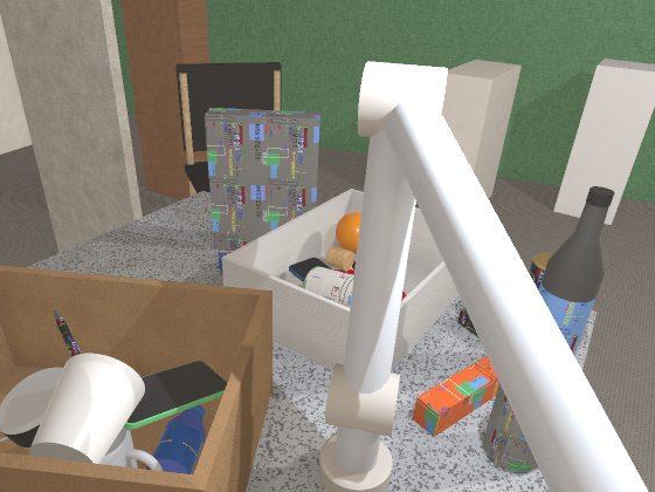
How far into the scene is the bottle located at 577,270, counting from the camera? Round it. Reply in plain English.
Answer:
Its depth is about 70 centimeters.
What is the Euclidean distance between the spot at pixel 259,387 and the box located at 456,397? Round it. Reply in plain English.
Answer:
About 27 centimeters.
Camera distance of the spot at pixel 223,115? Round it. Reply in plain English.
Answer:
The spot at pixel 223,115 sits about 98 centimeters away.
Let me know the depth of the box located at 456,397. Round it. Reply in plain English.
Answer:
Approximately 69 centimeters.
How far away does the spot at pixel 20,271 sit from the point where this was shot? Round it. Reply in plain English.
Answer:
The camera is 68 centimeters from the spot at pixel 20,271.
In terms of distance to the camera, which is greater: the phone located at 176,393 or the spot at pixel 64,308? Reply in plain English.
Answer:
The farther one is the spot at pixel 64,308.
What depth would a depth sensor at the camera report for the spot at pixel 167,418? Round it. Reply in plain English.
Answer:
Roughly 68 centimeters from the viewpoint.
Assess if the spot at pixel 525,398 is at a larger distance from the camera than the spot at pixel 483,403.
Answer:
Nope.
